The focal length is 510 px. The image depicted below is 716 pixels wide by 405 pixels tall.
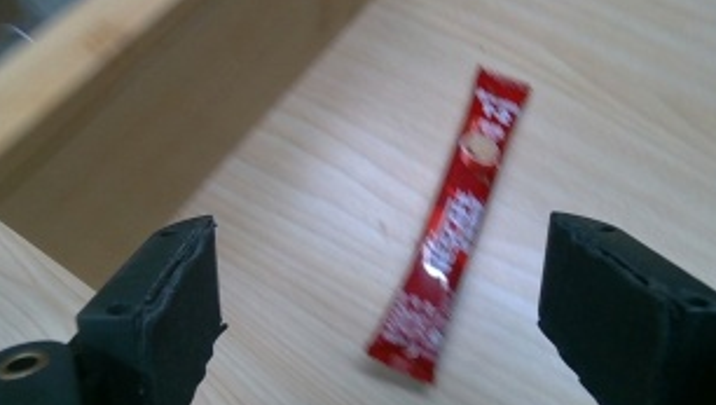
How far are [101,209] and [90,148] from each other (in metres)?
0.03

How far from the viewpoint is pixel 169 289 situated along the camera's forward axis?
0.07 m

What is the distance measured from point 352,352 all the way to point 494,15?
194 millimetres

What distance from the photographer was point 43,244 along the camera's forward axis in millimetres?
157

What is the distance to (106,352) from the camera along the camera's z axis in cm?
6.4

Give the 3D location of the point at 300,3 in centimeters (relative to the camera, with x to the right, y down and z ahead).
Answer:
(-2.5, -8.6, 22.0)

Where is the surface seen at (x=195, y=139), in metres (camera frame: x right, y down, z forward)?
(-0.065, -0.025, 0.201)

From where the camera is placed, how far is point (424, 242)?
19.9 centimetres

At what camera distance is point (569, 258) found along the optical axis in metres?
0.09

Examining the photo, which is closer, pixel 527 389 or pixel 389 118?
pixel 527 389

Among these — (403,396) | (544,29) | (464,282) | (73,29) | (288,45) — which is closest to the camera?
(73,29)

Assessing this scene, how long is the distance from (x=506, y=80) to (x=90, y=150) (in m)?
0.19

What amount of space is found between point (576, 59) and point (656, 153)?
2.44 inches

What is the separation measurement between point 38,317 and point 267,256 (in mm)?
92

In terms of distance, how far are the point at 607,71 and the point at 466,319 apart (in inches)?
5.94

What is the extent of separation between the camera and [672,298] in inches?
2.66

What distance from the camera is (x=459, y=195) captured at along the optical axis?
8.22 inches

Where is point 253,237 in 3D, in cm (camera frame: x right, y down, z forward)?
(-4.4, 1.5, 21.2)

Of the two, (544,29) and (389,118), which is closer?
(389,118)

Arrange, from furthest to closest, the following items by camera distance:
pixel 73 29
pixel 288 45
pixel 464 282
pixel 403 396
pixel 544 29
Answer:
pixel 544 29 > pixel 288 45 > pixel 464 282 > pixel 403 396 > pixel 73 29

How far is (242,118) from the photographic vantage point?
0.22m

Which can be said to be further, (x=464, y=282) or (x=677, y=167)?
(x=677, y=167)

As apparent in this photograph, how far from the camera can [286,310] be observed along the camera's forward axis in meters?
0.20
